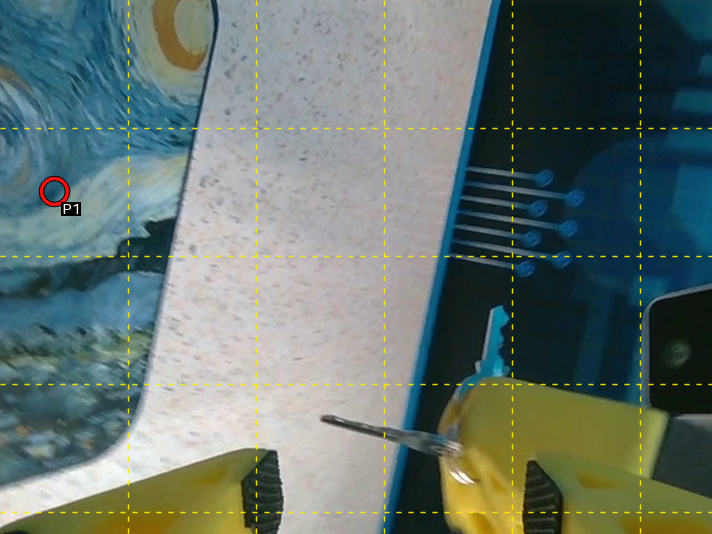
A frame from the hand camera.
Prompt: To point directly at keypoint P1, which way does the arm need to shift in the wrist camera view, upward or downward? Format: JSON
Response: {"answer": "up"}

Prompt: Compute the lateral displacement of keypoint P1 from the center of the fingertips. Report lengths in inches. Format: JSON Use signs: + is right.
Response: {"right_in": -3}

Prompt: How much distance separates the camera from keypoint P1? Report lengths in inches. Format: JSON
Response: {"answer_in": 4}

